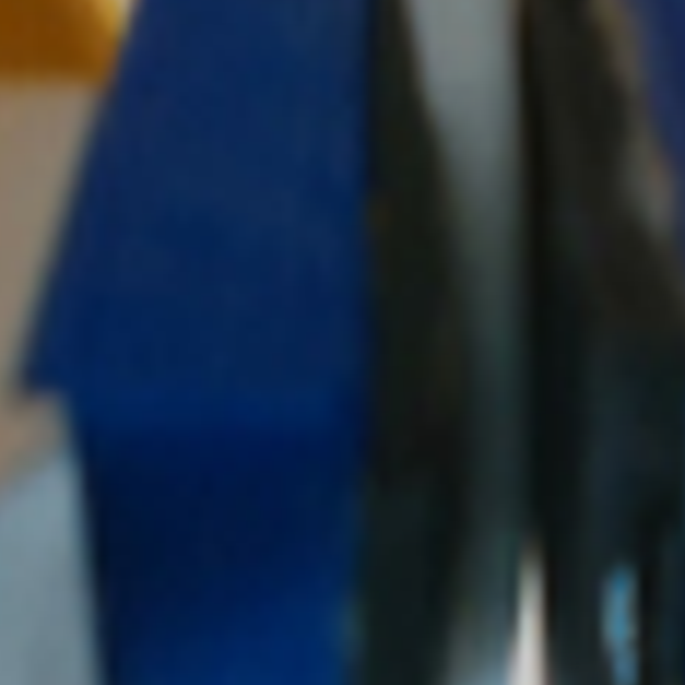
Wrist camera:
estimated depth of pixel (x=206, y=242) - 6.7 centimetres
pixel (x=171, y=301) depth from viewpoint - 6.4 centimetres
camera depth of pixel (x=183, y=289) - 6.5 centimetres
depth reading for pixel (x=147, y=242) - 6.7 centimetres
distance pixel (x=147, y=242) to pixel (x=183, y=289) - 0.3 centimetres
